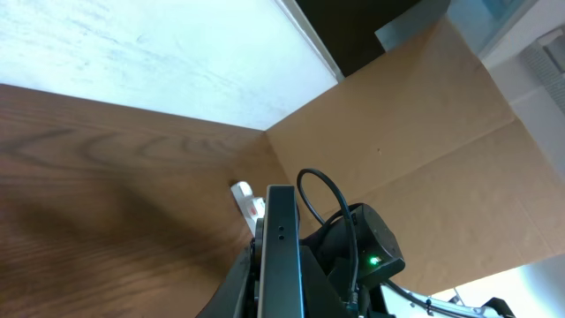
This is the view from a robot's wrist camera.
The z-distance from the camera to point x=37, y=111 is 416 mm.
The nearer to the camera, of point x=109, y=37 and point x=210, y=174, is point x=109, y=37.
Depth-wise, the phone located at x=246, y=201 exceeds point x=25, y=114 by 348 mm.
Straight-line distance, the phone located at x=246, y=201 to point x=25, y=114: 471 mm.
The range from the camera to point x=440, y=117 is 940 mm.
